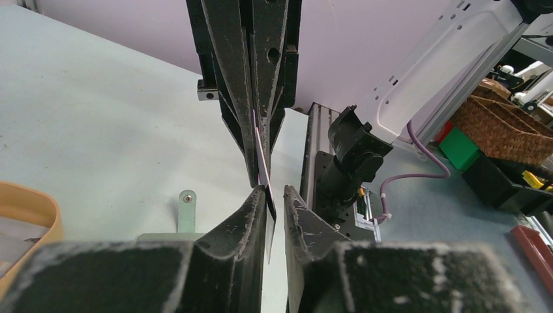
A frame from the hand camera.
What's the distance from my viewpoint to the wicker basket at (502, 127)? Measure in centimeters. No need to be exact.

About 61 centimetres.

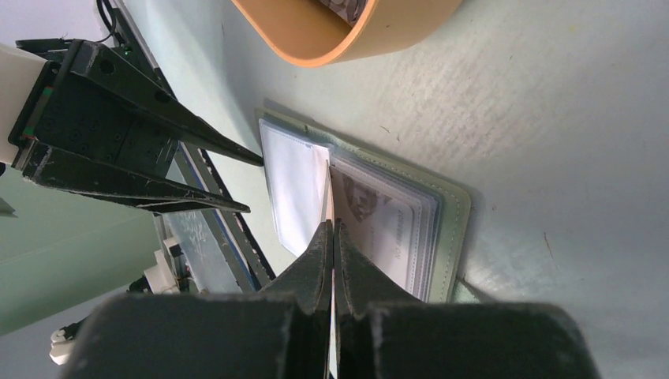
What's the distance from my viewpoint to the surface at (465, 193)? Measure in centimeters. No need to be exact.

About 12 centimetres.

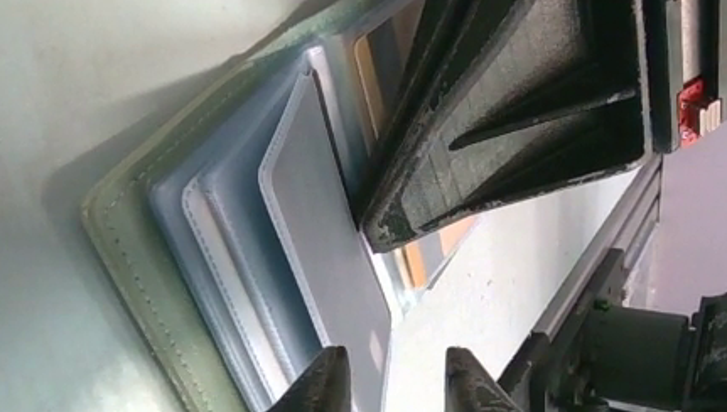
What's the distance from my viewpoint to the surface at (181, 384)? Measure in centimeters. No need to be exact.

About 16 centimetres.

